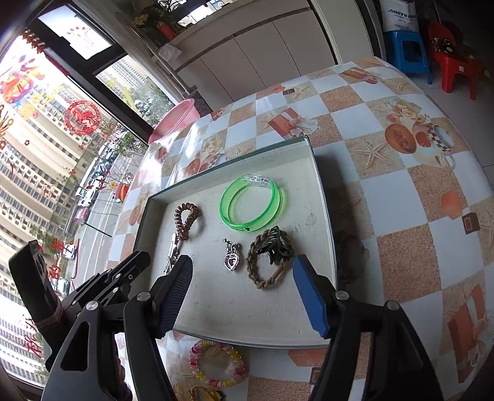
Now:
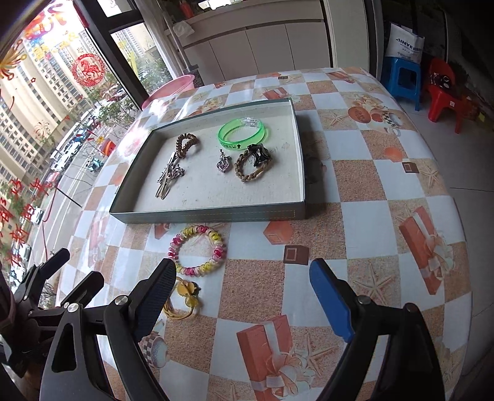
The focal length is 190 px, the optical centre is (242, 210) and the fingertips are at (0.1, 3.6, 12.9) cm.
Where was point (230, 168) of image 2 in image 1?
[241, 264]
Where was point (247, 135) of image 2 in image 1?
[256, 207]
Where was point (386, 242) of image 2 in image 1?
[431, 348]
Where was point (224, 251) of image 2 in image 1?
[246, 369]
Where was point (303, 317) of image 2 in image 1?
out of view
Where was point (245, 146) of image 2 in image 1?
[256, 227]
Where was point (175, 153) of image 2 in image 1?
[176, 234]
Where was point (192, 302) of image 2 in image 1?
out of view
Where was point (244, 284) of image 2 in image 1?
[268, 398]
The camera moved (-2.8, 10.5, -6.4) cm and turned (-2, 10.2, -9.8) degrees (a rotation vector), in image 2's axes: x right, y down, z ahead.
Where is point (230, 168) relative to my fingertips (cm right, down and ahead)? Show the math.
Match in image 1: (241, 264)
Lens distortion: small
With the camera's turn undone = (241, 264) rotated by (2, -10.2, 9.8) degrees = (198, 254)
Shift in y = 254 − 168 = 86 px
Pixels from centre = 254 − 210 = 44 px
Depth = (focal length × move down − pixels from centre × move ahead) / shift = (190 × 10.5 − 44 × (-6.4)) / 86 = (1995 − (-281.6)) / 86 = 2276.6 / 86 = 26.5 cm
Right of the camera ≈ -1.6 cm
Down from the camera ≈ -6.0 cm
Offset = (right, down, depth) − fingertips = (-1.6, -6.0, 26.5) − (0.1, 3.6, 12.9) = (-1.7, -9.6, 13.6) cm
Between the fingers? no
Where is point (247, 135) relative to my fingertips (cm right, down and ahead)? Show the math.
Match in image 1: (256, 207)
Lens distortion: too large to triangulate
Depth ≈ 29.3 cm
Right of the camera ≈ 0.8 cm
Down from the camera ≈ -12.3 cm
Offset = (right, down, depth) − fingertips = (0.8, -12.3, 29.3) − (0.1, 3.6, 12.9) = (0.7, -15.9, 16.4) cm
Between the fingers? no
